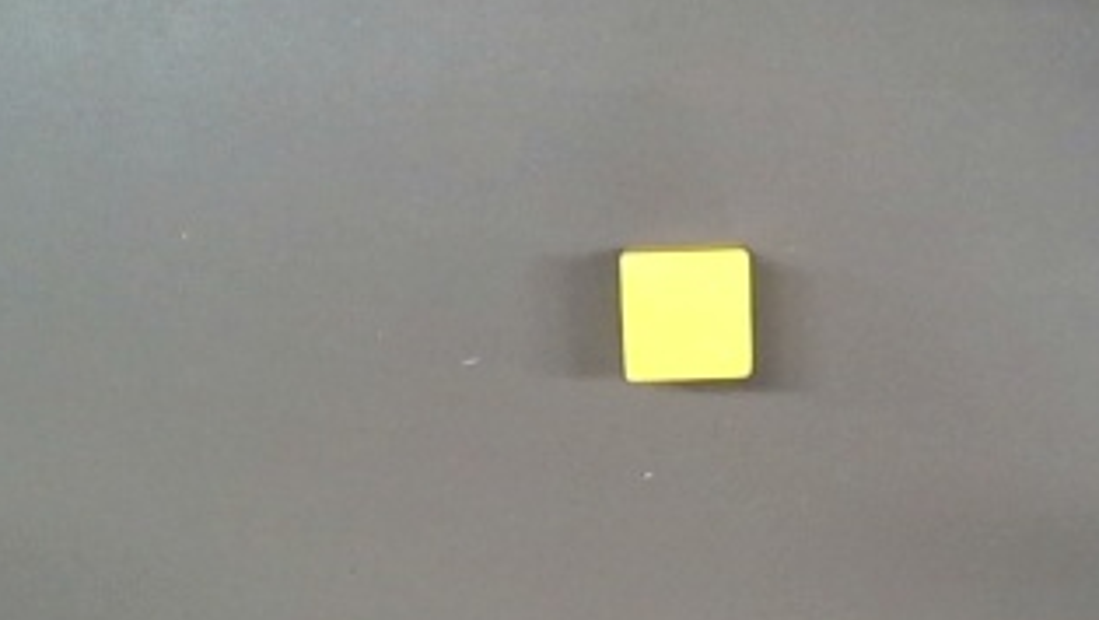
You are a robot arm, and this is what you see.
A grasp on the yellow block at (691, 302) requires a jaw opening of about 50 mm.
The camera is separated from the yellow block at (691, 302) by 522 mm.
